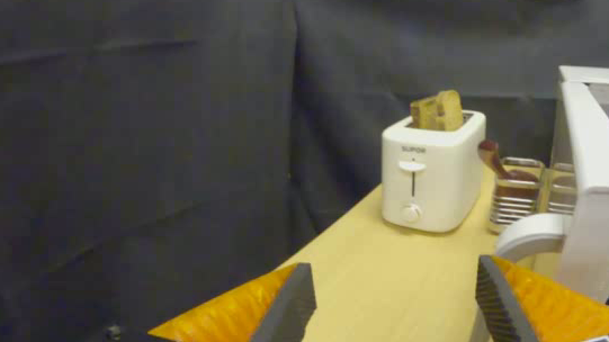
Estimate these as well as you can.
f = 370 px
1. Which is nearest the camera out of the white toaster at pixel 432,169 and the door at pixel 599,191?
door
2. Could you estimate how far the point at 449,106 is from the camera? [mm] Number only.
576
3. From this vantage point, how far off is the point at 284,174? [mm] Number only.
1011
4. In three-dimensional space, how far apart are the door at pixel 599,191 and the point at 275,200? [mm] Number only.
914
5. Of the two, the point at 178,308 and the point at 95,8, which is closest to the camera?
point at 95,8
